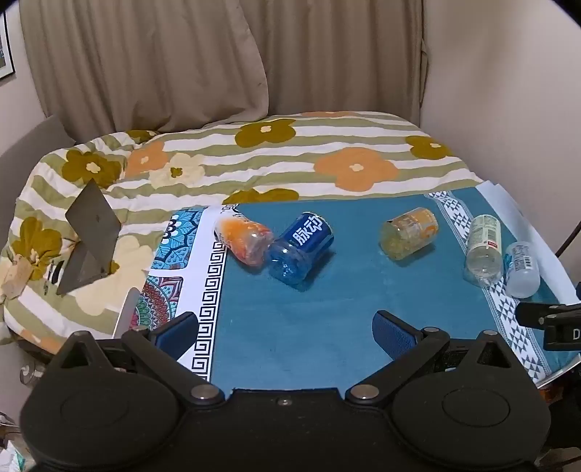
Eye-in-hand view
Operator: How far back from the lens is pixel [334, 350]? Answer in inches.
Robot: Roughly 12.4 in.
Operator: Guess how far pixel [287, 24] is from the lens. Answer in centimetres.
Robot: Roughly 96.7 cm.
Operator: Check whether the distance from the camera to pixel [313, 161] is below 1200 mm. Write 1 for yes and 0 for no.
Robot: 1
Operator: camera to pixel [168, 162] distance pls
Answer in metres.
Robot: Roughly 1.109 m.
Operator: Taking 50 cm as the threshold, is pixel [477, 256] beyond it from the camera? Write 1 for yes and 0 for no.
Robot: 0
